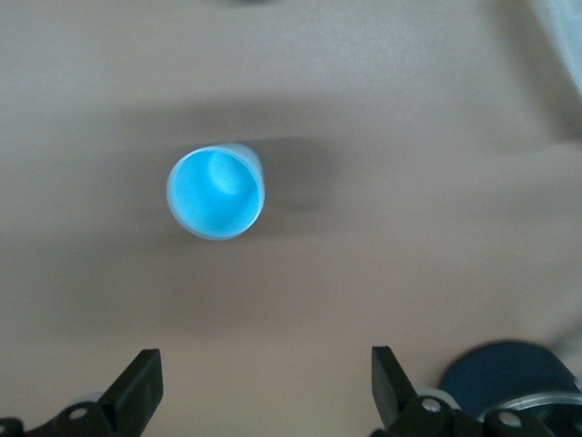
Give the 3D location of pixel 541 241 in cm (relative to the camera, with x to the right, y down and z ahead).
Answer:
(27.3, 2.5, 38.5)

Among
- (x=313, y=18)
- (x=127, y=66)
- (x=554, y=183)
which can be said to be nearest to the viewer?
(x=313, y=18)

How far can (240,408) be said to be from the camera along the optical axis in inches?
19.43

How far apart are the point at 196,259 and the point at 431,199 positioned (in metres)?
0.267

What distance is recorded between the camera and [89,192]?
1.264 feet

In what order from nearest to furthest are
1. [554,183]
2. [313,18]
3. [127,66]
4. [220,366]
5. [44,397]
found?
[313,18]
[127,66]
[554,183]
[220,366]
[44,397]

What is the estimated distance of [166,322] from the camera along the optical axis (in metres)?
0.444

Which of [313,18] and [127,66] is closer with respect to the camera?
[313,18]

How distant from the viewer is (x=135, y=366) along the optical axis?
0.130 metres

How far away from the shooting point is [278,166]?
1.206 ft

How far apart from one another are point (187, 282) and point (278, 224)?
131mm

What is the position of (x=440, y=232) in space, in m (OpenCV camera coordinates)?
(0.162, 0.015, 0.387)

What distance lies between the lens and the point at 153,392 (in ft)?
0.461

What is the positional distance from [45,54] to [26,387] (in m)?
0.445

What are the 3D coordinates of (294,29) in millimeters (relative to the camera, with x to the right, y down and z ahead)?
(3, -170, 320)

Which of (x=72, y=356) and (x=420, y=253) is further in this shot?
(x=72, y=356)

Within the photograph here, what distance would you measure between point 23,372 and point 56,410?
0.075m

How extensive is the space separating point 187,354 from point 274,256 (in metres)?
0.185

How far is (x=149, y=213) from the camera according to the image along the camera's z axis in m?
0.392

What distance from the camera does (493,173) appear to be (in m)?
0.360

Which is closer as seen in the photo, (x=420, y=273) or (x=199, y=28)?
(x=199, y=28)

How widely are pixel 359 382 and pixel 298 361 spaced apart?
0.088 m

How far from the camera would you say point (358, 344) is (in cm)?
44.5
